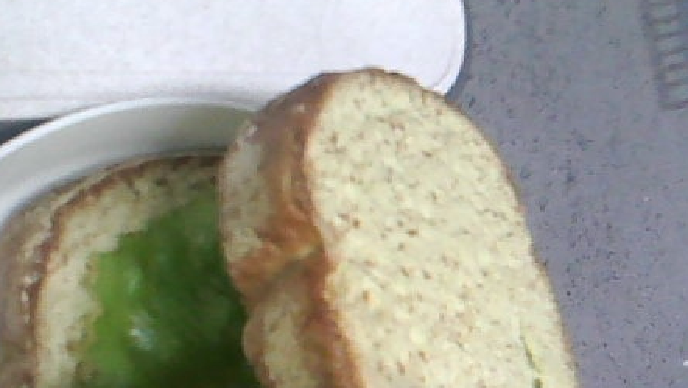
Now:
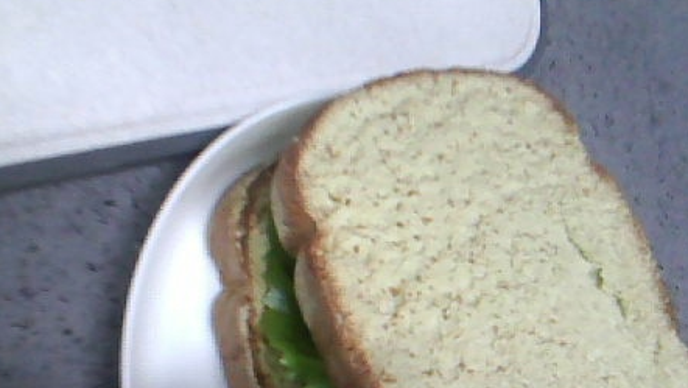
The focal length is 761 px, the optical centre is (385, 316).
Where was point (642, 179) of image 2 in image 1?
[552, 243]
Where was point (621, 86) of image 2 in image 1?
[541, 136]
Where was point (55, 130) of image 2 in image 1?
out of view
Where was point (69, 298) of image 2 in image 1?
out of view
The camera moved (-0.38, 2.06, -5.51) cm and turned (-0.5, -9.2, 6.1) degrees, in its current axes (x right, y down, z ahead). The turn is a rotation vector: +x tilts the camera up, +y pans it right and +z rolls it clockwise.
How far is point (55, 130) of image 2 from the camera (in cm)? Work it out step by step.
In image 1: out of view, so can't triangulate
Depth by eye ≈ 20.0 cm
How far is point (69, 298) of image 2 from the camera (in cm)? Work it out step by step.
In image 1: out of view, so can't triangulate
Depth by eye ≈ 20.1 cm
